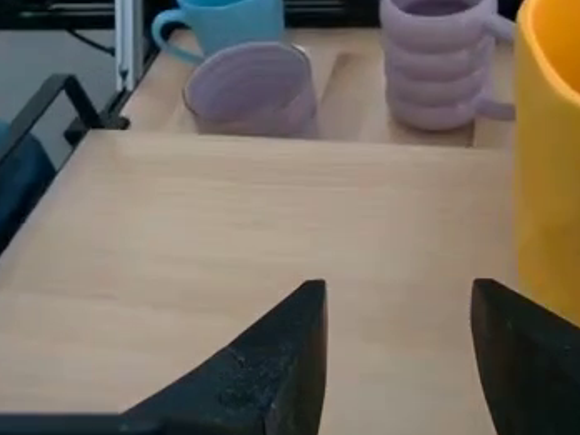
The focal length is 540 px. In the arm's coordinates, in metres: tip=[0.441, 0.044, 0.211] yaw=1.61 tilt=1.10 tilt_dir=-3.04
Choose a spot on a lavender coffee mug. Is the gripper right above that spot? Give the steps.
Lavender coffee mug: pixel (445, 25)
Where the gripper would land: (417, 428)
Offset right in the picture ≈ 0.039 m
Offset up in the picture ≈ 0.283 m
Picture right, in the arm's axes = (cos(yaw), sin(yaw)) = (cos(1.61), sin(1.61)) = (-0.039, 0.999)
Picture up, in the arm's axes = (-sin(yaw), cos(yaw)) = (-0.999, -0.039)
Move = offset right × picture right + offset up × picture up = 0.039 × (-0.039, 0.999) + 0.283 × (-0.999, -0.039) = (-0.284, 0.028) m
Goal = tip + move = (0.441, 0.044) + (-0.284, 0.028) = (0.157, 0.072) m
Distance to move = √((-0.284)² + 0.028²) = 0.285 m
Lined up (within 0.02 m)? 0.285 ≥ 0.02, so no
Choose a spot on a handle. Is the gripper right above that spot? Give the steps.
Handle: pixel (170, 17)
Where the gripper would land: (417, 428)
Offset right in the picture ≈ -0.189 m
Offset up in the picture ≈ 0.384 m
Picture right, in the arm's axes = (cos(yaw), sin(yaw)) = (cos(1.61), sin(1.61)) = (-0.039, 0.999)
Picture up, in the arm's axes = (-sin(yaw), cos(yaw)) = (-0.999, -0.039)
Move = offset right × picture right + offset up × picture up = -0.189 × (-0.039, 0.999) + 0.384 × (-0.999, -0.039) = (-0.376, -0.204) m
Goal = tip + move = (0.441, 0.044) + (-0.376, -0.204) = (0.065, -0.160) m
Distance to move = √((-0.376)² + (-0.204)²) = 0.428 m
Lined up (within 0.02 m)? 0.428 ≥ 0.02, so no
